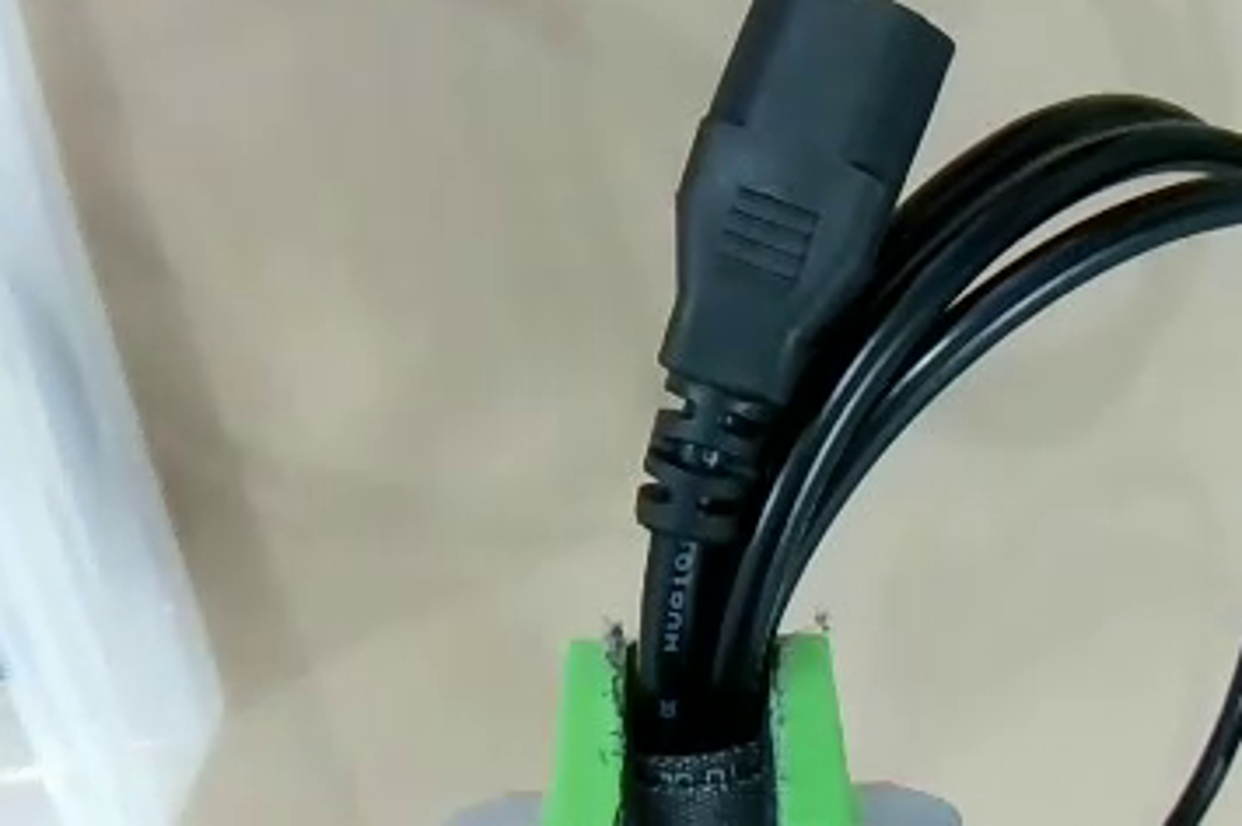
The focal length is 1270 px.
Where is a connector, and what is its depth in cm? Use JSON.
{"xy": [816, 124], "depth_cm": 13.1}
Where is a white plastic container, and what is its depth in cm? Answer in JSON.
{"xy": [5, 470], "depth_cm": 22.5}
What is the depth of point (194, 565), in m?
0.341
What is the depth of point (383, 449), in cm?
33.4
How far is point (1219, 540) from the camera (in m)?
0.335
